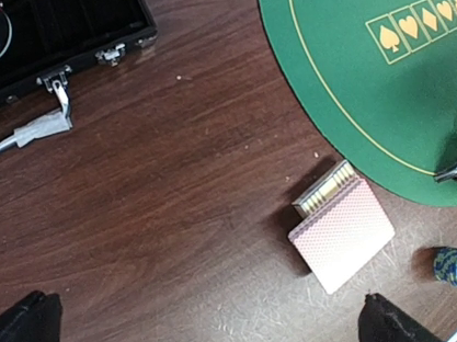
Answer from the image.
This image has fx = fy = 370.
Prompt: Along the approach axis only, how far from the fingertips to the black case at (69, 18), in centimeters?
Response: That'd be 28.1 cm.

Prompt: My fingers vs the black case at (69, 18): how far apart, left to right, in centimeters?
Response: Roughly 13.3 cm to the left.

